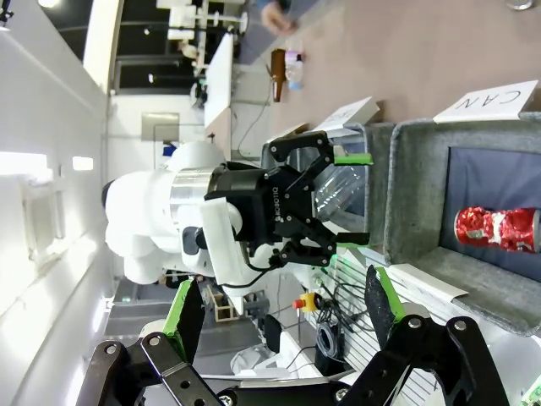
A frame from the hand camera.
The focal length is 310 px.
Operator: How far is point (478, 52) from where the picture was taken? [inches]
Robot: 13.5 inches
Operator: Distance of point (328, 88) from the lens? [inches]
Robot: 30.5 inches
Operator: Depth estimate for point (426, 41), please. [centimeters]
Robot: 43.6 centimeters
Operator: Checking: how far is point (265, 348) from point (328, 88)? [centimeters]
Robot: 263.3 centimeters
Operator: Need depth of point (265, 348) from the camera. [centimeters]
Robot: 279.0 centimeters
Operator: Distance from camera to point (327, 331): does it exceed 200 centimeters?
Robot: nope
